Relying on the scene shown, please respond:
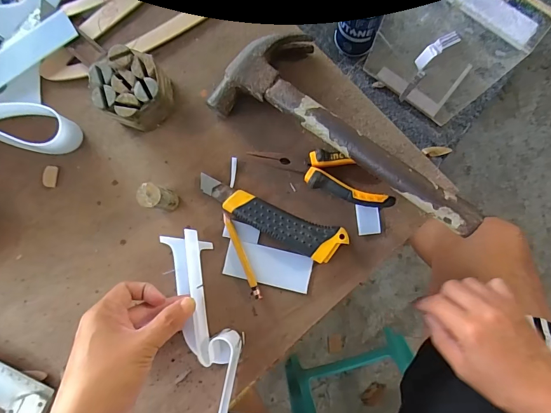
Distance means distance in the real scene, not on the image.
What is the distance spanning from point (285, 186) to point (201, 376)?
0.221 m

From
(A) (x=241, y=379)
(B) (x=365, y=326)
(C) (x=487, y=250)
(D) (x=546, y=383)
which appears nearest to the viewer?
(D) (x=546, y=383)

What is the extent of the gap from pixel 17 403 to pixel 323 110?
0.435 meters

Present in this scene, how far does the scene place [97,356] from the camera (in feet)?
0.936

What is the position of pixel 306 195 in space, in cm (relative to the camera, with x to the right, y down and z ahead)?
(3.3, -1.2, 39.3)

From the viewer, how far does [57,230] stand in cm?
40.9

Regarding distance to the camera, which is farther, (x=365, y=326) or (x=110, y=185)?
(x=365, y=326)

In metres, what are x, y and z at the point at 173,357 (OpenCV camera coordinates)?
(-0.109, 0.160, 0.384)

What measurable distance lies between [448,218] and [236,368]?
260 millimetres

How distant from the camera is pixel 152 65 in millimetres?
367

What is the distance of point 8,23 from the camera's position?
1.429 feet

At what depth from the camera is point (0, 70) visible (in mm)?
423

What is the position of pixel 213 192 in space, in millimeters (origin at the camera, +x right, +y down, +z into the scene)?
(-68, -15, 394)

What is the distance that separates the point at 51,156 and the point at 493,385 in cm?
51.4

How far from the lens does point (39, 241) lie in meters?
0.410

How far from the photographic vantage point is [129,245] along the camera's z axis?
0.401 meters

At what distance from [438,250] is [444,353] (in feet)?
0.654

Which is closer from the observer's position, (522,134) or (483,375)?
(483,375)

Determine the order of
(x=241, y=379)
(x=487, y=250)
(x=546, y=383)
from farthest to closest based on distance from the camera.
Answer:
(x=487, y=250) > (x=241, y=379) > (x=546, y=383)

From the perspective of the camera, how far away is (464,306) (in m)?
0.355

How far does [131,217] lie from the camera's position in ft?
1.325

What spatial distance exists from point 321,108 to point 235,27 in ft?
0.489

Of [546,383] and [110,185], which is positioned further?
[110,185]
